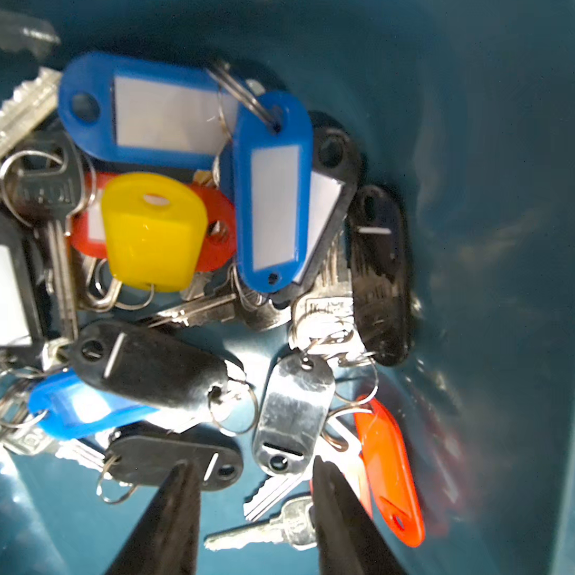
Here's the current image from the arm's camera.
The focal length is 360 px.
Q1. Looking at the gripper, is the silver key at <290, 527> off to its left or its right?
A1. Right.

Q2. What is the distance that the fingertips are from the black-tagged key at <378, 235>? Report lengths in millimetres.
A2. The gap is 68 millimetres.

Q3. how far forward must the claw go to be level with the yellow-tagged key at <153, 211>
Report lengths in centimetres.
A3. Around 1.2 centimetres forward.

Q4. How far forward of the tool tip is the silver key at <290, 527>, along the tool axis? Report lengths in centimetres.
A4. 2.3 centimetres more.

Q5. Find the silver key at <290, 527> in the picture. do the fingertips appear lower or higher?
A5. In the picture, the fingertips appear higher than the silver key at <290, 527>.

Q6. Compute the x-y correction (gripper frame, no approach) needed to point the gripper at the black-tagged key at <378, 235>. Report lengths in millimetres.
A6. Shift 31 millimetres right and 55 millimetres up.

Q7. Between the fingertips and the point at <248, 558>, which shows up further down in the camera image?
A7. In the camera image, the point at <248, 558> appears further down.

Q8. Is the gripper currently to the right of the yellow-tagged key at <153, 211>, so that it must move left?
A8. yes

